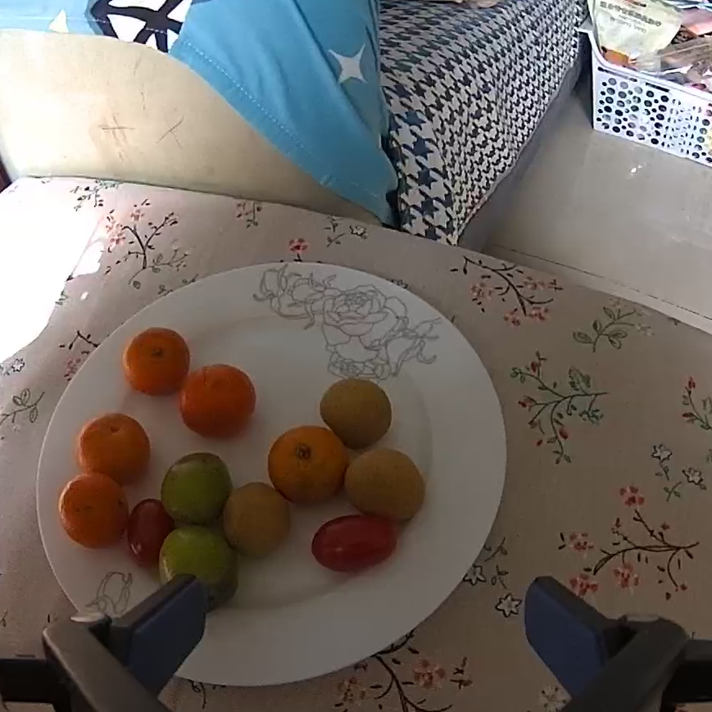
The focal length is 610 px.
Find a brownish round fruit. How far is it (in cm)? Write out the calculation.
Pixel: (356, 406)
Edge pixels: (333, 384), (382, 436)
Span in the image = sqrt((382 - 333)^2 + (436 - 384)^2) = 71 px
True span: about 2.9 cm
Distance = focal length * true span / span in the image = 610 * 2.9 / 71 = 24.9 cm
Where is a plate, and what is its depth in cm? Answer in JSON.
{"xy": [301, 328], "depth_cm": 29.2}
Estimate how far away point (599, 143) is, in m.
0.988
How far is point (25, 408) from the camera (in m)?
0.287
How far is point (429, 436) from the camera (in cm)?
25.3
